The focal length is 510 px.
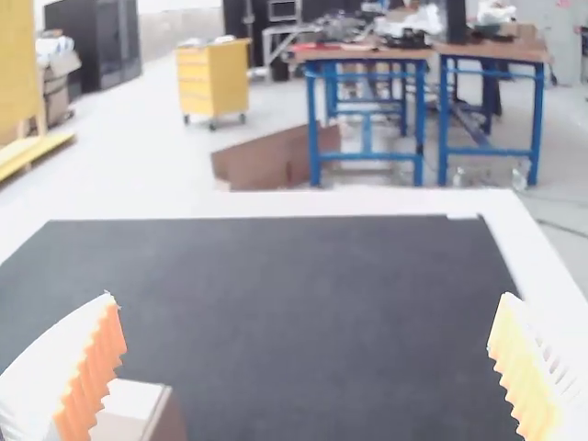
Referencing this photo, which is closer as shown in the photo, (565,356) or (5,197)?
(565,356)

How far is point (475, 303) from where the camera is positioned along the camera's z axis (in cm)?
70.3

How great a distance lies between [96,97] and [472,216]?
21.483ft

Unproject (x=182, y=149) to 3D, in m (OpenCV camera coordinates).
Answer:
(-0.947, -0.657, 3.922)

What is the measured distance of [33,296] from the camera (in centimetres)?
77.8

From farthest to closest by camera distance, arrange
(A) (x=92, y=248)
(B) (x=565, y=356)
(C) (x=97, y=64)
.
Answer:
(C) (x=97, y=64) → (A) (x=92, y=248) → (B) (x=565, y=356)

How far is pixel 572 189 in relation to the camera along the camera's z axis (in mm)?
3199

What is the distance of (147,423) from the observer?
15.82 inches

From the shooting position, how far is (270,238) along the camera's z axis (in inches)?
37.03

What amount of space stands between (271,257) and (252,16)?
570.5 centimetres

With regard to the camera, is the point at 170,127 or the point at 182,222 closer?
the point at 182,222

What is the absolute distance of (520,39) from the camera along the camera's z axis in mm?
2603

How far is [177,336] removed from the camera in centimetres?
67.3

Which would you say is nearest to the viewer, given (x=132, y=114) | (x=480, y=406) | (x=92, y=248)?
(x=480, y=406)

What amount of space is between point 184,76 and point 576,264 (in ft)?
11.61

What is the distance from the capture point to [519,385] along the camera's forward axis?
10.7 cm

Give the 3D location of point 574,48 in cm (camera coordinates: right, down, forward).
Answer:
(394.8, -264.7, 579.1)

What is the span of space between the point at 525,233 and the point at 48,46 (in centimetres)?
578.7

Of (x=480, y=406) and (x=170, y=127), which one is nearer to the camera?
(x=480, y=406)

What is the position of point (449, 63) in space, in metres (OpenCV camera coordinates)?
(0.933, -1.053, 2.902)

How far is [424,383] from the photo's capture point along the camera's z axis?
1.836 feet

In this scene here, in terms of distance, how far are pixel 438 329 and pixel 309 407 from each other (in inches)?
8.73

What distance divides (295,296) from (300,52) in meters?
2.01
